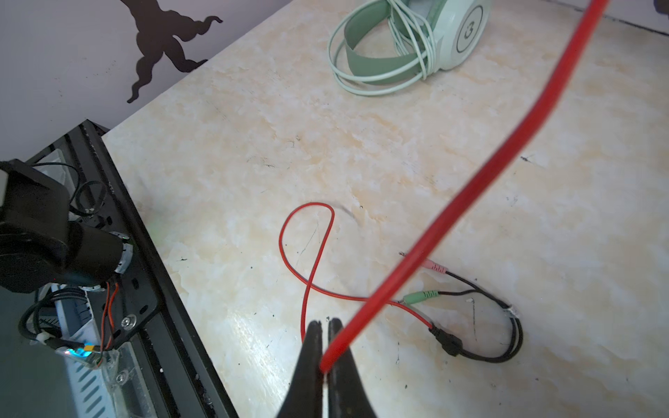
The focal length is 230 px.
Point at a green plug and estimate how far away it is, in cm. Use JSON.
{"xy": [419, 296], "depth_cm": 24.1}
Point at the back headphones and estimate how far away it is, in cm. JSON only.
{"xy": [442, 26], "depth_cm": 29.9}
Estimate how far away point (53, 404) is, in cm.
25.1
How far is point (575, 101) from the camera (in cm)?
30.8
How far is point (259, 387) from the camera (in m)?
0.233
